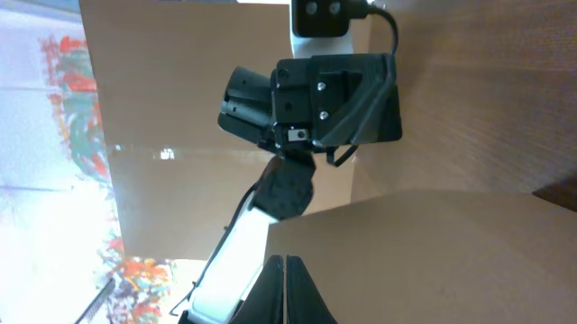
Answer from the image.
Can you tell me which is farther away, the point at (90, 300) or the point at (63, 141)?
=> Farther: the point at (90, 300)
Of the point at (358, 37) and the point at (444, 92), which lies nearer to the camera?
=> The point at (444, 92), by the look of it.
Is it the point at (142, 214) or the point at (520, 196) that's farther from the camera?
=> The more distant is the point at (142, 214).
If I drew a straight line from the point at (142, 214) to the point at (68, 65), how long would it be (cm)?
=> About 197.6 centimeters.
